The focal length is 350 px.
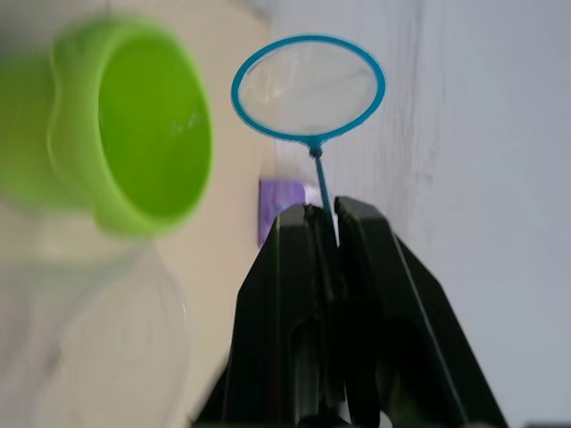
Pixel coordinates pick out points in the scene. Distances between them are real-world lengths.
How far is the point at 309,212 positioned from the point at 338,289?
0.88 inches

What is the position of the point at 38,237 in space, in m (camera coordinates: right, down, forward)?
(-0.165, 0.018, 0.231)

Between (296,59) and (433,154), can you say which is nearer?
(296,59)

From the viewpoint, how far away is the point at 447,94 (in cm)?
60.6

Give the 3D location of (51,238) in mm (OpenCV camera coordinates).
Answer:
(-162, 19, 239)

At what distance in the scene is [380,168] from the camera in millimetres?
675

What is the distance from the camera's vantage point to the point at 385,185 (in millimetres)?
680

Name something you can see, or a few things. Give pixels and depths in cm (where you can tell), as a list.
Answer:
- small purple box (274, 202): 56.1 cm
- clear plastic cup (106, 339)
- small round net (309, 88)
- lime green round plastic bucket (125, 139)

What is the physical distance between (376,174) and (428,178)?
0.317 ft

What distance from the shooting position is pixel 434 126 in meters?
0.626

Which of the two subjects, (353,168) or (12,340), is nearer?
(12,340)

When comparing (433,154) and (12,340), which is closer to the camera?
(12,340)

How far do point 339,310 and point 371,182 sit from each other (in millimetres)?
645

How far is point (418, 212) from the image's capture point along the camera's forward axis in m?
0.672

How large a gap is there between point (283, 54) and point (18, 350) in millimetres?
244

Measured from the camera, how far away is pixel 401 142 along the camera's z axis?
65.3 centimetres

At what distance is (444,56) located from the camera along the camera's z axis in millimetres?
591

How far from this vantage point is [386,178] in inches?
26.67
